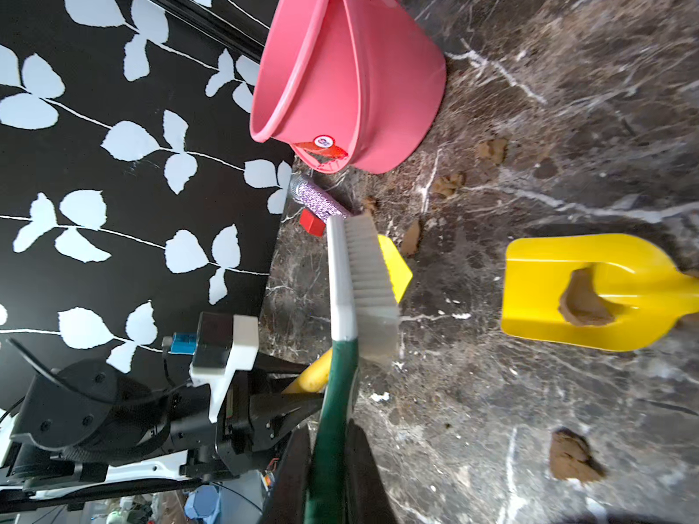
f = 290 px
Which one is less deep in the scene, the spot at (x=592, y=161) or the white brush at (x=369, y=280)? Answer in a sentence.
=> The white brush at (x=369, y=280) is nearer the lens.
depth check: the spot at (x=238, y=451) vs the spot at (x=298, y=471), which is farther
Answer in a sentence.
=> I think the spot at (x=238, y=451).
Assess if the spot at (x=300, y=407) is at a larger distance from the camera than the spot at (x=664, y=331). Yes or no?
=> Yes
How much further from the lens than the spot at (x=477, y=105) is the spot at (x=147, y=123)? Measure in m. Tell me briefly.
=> Just about 0.311 m.
